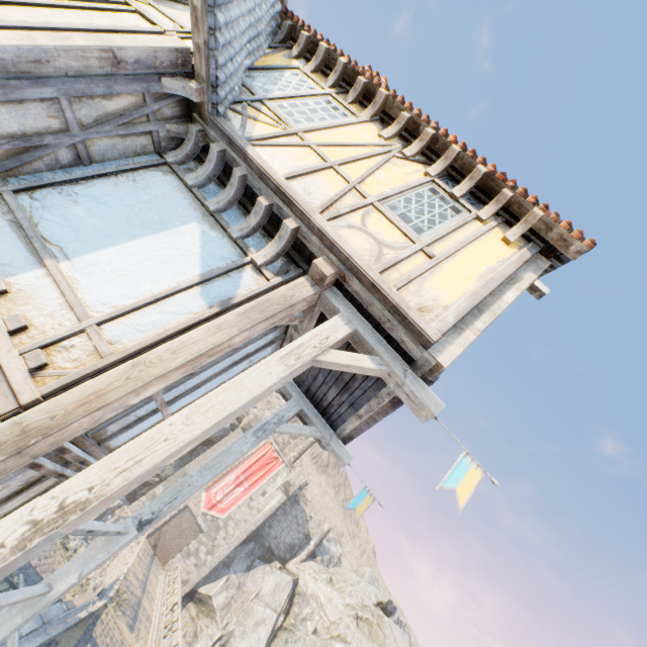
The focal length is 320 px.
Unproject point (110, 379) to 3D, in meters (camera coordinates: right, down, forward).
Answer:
(-1.70, 0.45, 2.59)

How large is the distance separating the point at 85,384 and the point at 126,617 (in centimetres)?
1897

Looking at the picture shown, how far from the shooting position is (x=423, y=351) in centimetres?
326

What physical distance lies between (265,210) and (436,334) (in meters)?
2.44

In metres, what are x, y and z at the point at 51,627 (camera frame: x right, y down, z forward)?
(-7.86, 8.76, 9.33)

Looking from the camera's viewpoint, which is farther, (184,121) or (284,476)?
(284,476)

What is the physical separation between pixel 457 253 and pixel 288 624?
38.5 meters

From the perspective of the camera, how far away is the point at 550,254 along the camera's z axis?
15.6 ft

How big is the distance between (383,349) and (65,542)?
1687 cm

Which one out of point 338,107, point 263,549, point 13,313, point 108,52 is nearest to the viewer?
point 13,313

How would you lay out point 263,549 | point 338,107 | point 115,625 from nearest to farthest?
point 338,107
point 115,625
point 263,549

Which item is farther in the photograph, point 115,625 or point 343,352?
point 115,625

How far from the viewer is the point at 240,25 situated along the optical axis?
420cm

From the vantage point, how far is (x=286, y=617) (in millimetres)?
30062

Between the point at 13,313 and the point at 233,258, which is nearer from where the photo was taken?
the point at 13,313

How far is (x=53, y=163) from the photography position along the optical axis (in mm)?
3764

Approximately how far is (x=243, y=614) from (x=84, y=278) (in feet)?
121

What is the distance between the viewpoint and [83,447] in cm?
346

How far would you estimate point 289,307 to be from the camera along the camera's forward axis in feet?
11.4

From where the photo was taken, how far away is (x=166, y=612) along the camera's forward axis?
19531mm

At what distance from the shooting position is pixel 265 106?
4773 mm

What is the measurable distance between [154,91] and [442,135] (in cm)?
405

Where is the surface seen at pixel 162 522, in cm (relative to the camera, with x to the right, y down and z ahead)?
(-1481, 1824, 2970)
